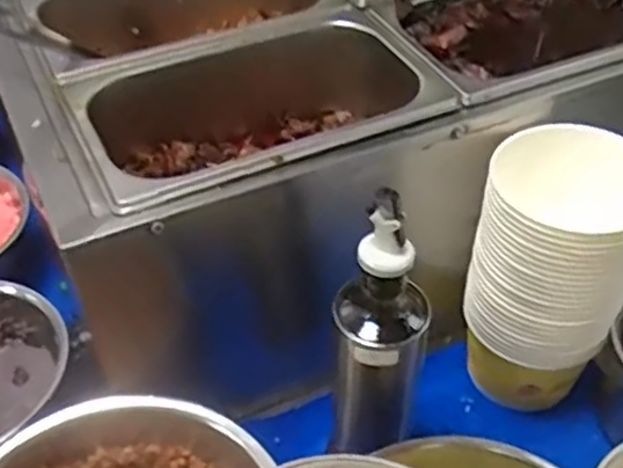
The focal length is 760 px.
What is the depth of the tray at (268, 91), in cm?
58.6
